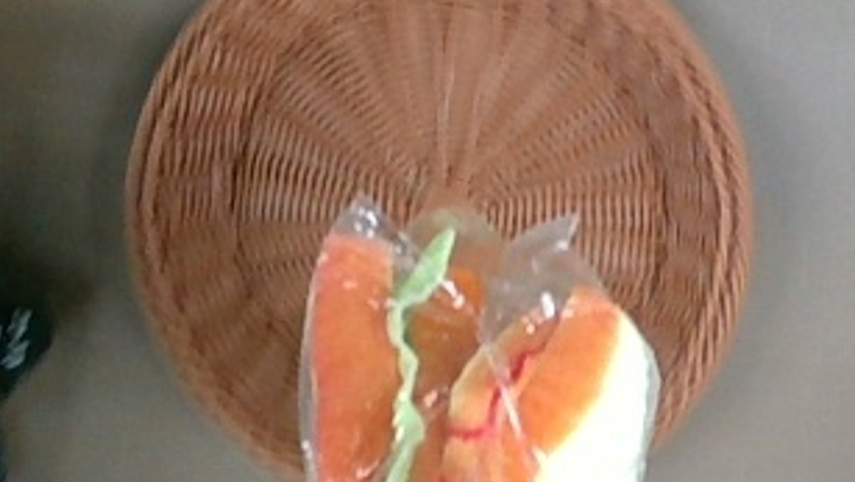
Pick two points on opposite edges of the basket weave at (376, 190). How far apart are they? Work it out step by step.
Actual size ≈ 28.6 cm
Edge pixels: (130, 215), (743, 155)
Apparent size = sqrt((743 - 130)^2 + (215 - 155)^2) = 616 px
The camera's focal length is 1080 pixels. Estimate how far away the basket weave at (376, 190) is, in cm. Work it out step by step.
Depth = focal length * actual size / apparent size = 1080 * 28.6 / 616 = 50.1 cm
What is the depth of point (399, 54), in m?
0.529
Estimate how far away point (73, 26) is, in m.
0.541
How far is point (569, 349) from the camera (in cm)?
16.3
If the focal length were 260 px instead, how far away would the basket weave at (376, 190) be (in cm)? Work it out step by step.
Depth = focal length * actual size / apparent size = 260 * 28.6 / 616 = 12.1 cm
